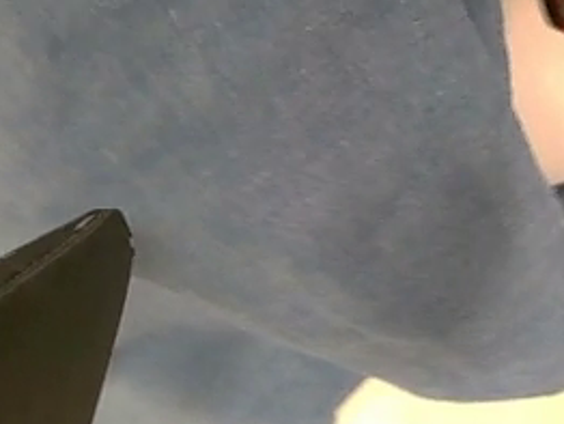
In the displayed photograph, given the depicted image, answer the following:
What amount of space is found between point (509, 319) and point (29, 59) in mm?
116

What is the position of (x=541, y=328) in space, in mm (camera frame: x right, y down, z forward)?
(58, 26, 185)

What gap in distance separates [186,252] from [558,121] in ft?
0.289

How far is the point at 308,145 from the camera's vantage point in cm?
17.0

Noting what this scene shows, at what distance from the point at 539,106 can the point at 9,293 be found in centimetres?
11.8

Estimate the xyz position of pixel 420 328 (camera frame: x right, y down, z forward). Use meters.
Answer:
(0.031, 0.026, 0.188)

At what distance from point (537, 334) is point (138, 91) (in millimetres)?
101

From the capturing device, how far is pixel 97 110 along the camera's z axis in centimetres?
17.9

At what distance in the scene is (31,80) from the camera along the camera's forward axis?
0.180 metres

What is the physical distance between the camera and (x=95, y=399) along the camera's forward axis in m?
0.142

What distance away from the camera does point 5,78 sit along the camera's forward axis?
0.598 ft

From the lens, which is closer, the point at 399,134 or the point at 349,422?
the point at 399,134

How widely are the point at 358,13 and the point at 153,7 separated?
0.040 m

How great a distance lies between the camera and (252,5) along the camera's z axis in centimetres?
15.8

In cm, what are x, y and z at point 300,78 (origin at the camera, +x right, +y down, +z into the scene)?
(0.4, -2.6, 16.3)

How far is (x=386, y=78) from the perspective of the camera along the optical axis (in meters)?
0.159

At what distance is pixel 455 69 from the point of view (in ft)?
0.512

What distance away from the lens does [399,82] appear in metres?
0.159

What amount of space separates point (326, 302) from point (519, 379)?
1.95 inches

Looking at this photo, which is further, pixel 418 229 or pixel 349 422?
pixel 349 422

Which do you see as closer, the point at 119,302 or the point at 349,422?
the point at 119,302
